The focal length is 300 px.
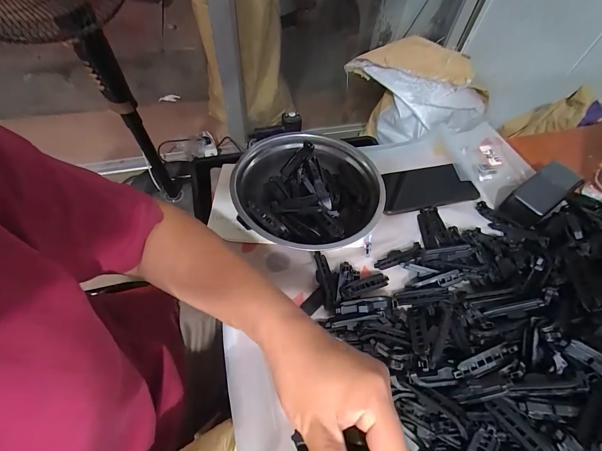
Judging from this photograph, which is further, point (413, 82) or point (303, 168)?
point (413, 82)

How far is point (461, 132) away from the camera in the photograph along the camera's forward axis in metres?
1.028

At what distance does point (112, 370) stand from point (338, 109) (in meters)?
1.289

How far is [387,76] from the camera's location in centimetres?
103.3

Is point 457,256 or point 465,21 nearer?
point 457,256

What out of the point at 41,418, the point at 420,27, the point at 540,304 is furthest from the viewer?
the point at 420,27

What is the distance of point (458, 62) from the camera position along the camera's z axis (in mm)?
957

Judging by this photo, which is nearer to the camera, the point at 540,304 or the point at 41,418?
the point at 41,418

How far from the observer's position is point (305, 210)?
0.394m

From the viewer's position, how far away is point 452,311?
13.55 inches

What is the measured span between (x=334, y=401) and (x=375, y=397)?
24mm

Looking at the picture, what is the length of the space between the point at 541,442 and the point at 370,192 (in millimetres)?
311

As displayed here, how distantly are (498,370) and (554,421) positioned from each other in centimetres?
5.4

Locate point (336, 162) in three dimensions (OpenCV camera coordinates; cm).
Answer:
(5.6, -9.9, 46.8)

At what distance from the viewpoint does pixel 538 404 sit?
0.282 metres

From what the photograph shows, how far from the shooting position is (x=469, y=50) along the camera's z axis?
1.057 m

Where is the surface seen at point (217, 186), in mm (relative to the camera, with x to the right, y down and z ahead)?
(-129, -60, 463)

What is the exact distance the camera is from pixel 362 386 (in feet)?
0.594

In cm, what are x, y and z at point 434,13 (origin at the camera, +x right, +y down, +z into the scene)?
(50.4, -79.8, 112.5)

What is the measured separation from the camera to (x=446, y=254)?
0.406 m

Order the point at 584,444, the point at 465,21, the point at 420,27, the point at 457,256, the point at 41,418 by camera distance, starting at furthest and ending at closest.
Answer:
the point at 420,27 > the point at 465,21 > the point at 457,256 > the point at 584,444 > the point at 41,418

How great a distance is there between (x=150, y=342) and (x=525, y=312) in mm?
434

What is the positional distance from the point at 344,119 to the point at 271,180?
999mm
